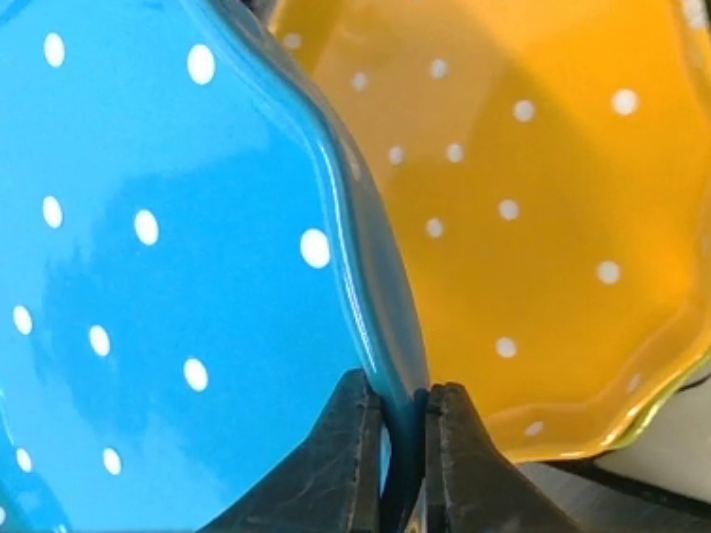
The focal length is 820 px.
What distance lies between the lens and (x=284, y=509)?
0.274 feet

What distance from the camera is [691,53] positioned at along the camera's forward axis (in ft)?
0.693

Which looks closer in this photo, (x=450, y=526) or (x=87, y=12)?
(x=450, y=526)

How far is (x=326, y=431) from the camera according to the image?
110 millimetres

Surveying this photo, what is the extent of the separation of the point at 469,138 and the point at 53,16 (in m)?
0.135

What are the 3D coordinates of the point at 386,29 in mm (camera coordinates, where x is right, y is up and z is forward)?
(12, 83, 290)

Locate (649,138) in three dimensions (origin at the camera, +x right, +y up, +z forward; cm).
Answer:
(8.4, 3.6, 22.8)

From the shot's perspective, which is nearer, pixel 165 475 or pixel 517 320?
pixel 165 475

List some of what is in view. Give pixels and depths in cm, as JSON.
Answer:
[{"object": "orange plate", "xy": [528, 144], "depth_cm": 25.7}, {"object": "blue dotted plate", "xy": [91, 239], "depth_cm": 19.8}]

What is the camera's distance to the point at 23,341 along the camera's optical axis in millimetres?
227

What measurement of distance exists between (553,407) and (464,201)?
0.248ft

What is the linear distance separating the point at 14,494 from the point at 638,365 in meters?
0.189

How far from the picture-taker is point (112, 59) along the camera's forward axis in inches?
7.03

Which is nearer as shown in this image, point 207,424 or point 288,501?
point 288,501

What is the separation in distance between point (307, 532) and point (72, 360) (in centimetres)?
15.3

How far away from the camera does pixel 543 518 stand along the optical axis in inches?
3.17

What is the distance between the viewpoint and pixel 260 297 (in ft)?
0.545

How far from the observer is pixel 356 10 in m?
0.298
